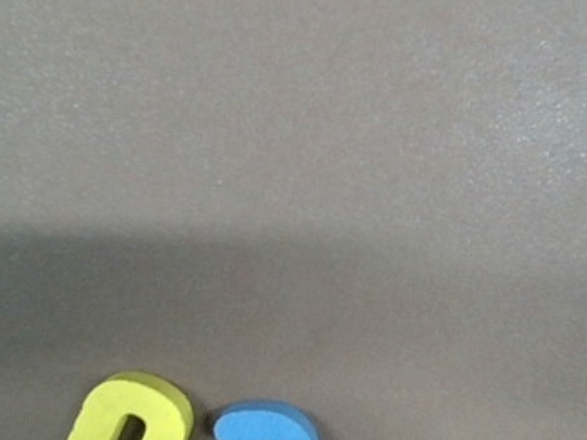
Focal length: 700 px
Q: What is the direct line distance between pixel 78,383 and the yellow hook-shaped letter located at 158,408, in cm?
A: Roughly 2.3 cm.
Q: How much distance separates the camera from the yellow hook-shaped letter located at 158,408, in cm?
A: Roughly 15.2 cm.
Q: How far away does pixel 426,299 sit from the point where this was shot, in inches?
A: Roughly 6.1 in.
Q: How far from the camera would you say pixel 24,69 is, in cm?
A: Roughly 16.3 cm.
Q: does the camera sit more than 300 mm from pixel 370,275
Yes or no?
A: No.
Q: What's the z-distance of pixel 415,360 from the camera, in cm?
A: Roughly 15.5 cm.
